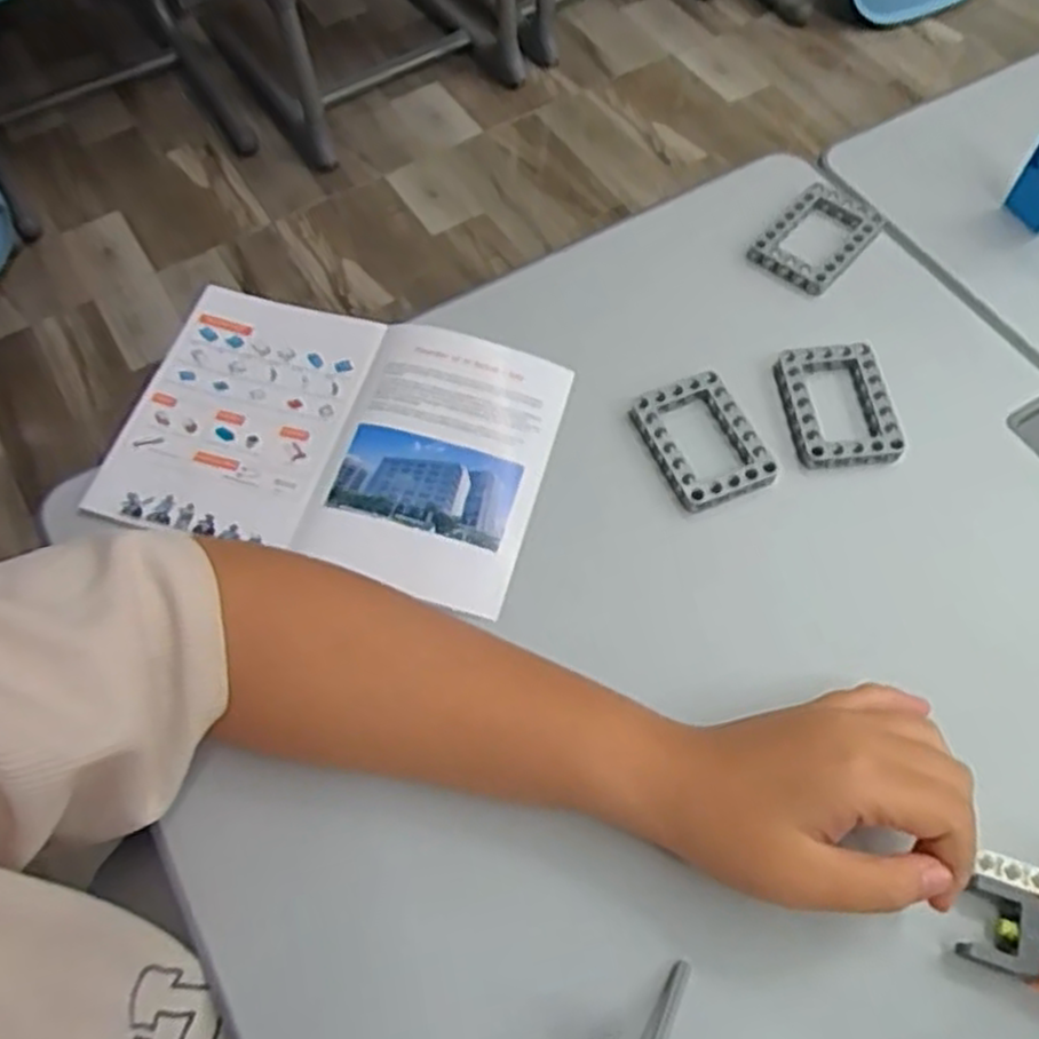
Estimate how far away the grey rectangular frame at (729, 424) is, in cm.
45.6
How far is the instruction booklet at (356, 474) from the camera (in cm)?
46.5
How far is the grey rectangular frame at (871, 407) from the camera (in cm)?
46.3
